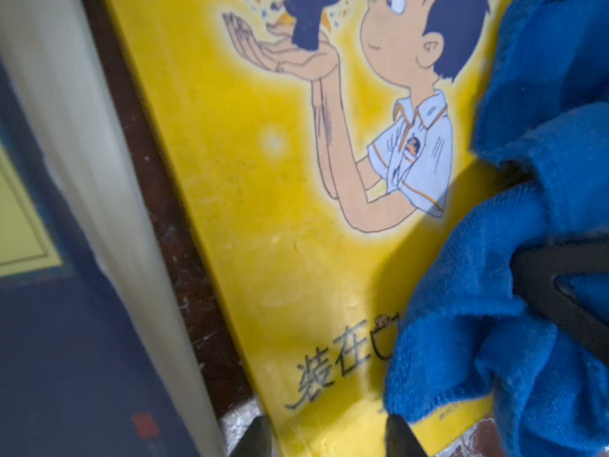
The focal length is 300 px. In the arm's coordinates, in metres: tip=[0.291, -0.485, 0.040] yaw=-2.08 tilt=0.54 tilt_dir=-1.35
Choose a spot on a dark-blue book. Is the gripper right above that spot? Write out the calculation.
Dark-blue book: at (17, 366)
Spot straight below the gripper: (315, 411)
Gap right in the image: about -0.078 m
Gap up in the image: about 0.029 m
Image right, in the arm's axes = (cos(yaw), sin(yaw)) = (cos(-2.08), sin(-2.08)) = (-0.487, -0.873)
Image up, in the arm's axes = (-sin(yaw), cos(yaw)) = (0.873, -0.487)
Move = gap right * image right + gap up * image up = -0.078 * (-0.487, -0.873) + 0.029 * (0.873, -0.487) = (0.063, 0.054) m
Target = tip + move = (0.291, -0.485) + (0.063, 0.054) = (0.354, -0.431) m
Length of the move = sqrt(0.063^2 + 0.054^2) = 0.083 m
Lined up (within 0.02 m)? 0.083 >= 0.02, so no
